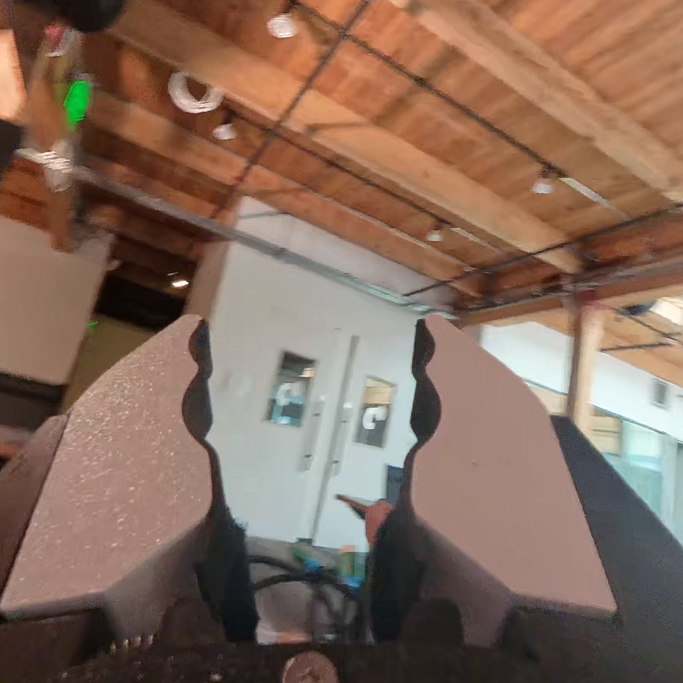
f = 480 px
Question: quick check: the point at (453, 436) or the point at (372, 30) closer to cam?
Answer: the point at (453, 436)

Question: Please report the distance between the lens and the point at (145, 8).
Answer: roughly 3.00 m

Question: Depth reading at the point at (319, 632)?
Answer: roughly 0.87 m

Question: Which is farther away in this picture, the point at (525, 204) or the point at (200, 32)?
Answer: the point at (525, 204)

